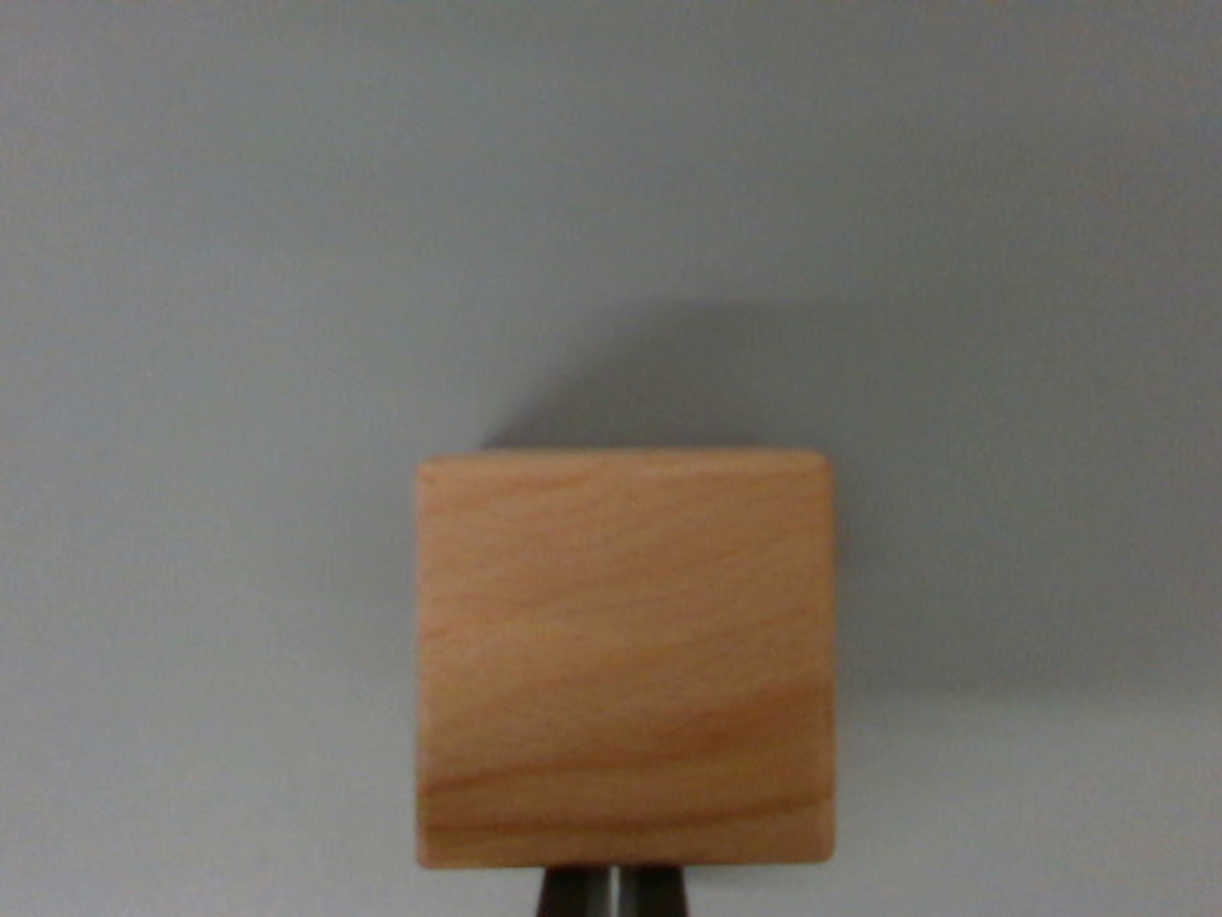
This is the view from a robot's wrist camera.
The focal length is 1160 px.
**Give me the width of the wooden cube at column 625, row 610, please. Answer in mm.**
About 41 millimeters.

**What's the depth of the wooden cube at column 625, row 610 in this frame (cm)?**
11.7 centimeters.

